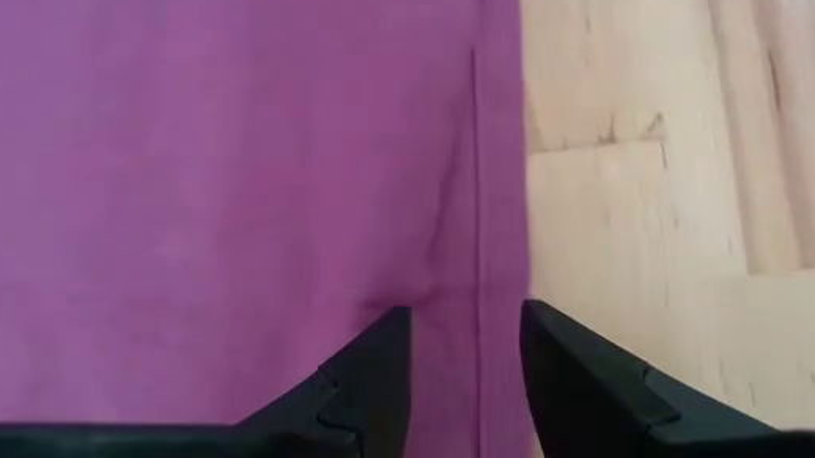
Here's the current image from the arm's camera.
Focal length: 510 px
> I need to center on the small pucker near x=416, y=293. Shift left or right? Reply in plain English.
The small pucker near x=416, y=293 lies to the gripper's left.
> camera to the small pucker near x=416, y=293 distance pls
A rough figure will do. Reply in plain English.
The image puts the small pucker near x=416, y=293 at a depth of 0.13 meters.
